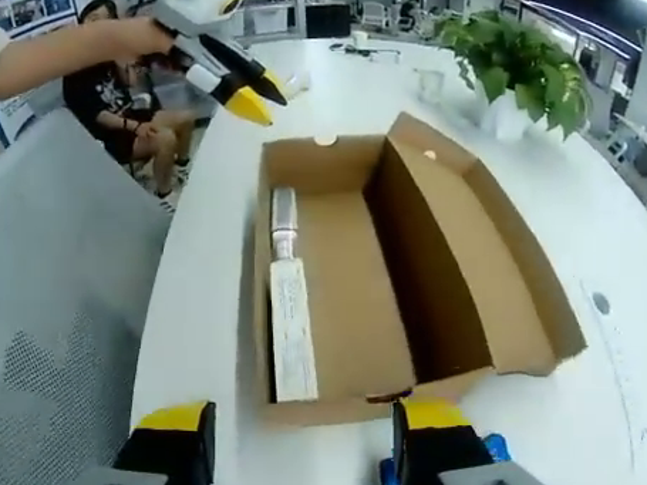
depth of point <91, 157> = 266 mm
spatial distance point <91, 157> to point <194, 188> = 178 mm
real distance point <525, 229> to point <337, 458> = 323 mm
